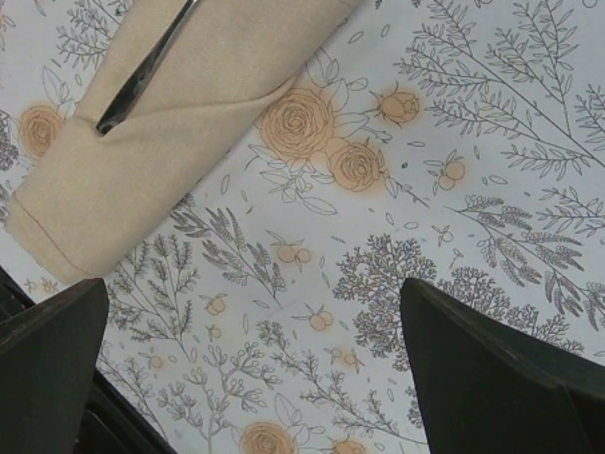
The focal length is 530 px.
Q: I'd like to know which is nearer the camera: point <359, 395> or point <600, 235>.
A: point <600, 235>
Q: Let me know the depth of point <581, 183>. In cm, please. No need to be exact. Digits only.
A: 27
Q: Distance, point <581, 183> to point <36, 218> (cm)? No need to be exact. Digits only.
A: 32
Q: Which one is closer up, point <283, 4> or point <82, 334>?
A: point <82, 334>
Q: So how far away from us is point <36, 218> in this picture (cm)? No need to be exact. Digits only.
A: 32
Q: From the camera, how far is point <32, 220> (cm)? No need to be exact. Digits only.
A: 33
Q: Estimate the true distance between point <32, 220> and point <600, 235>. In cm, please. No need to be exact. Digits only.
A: 33
